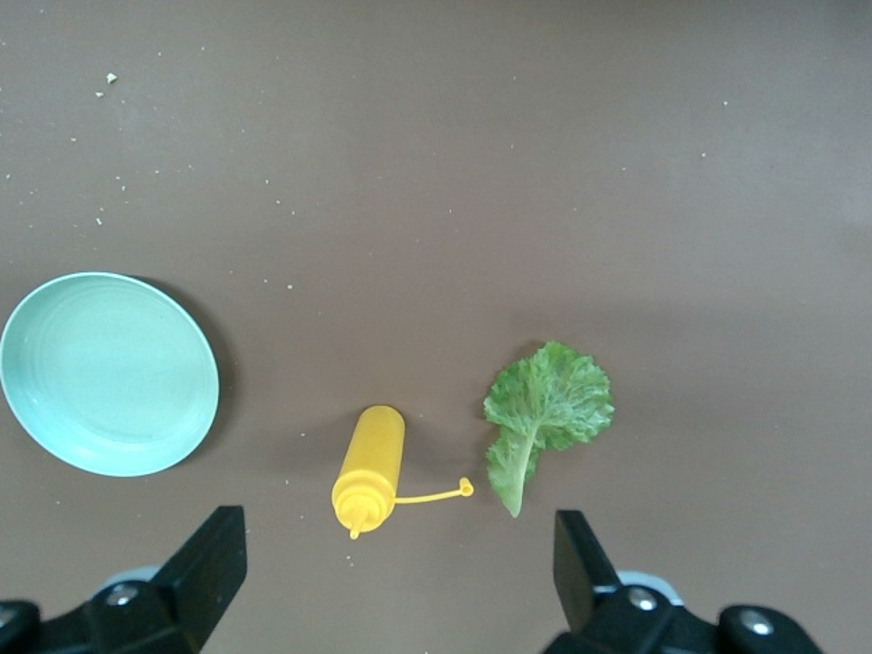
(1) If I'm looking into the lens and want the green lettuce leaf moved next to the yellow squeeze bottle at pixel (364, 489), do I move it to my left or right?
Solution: right
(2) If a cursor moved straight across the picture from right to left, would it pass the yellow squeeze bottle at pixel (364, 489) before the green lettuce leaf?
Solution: no
